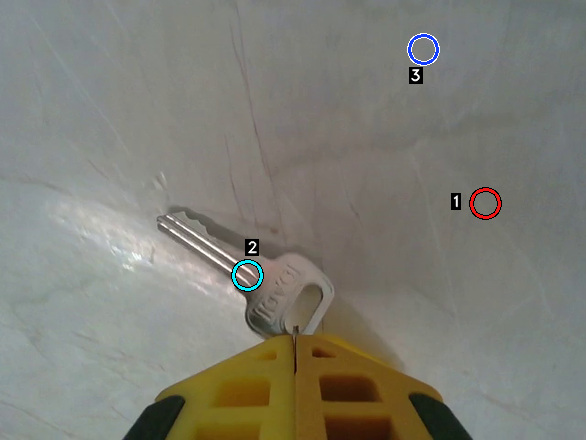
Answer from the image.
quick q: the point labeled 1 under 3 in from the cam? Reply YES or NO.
NO.
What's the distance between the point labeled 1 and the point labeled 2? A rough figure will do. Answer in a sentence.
The point labeled 1 and the point labeled 2 sit about 3 in from each other.
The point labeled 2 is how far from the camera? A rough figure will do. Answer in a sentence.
The point labeled 2 appears at a camera distance of 4 in.
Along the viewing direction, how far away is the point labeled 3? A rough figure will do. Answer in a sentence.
The z-distance from the camera to the point labeled 3 is 3 in.
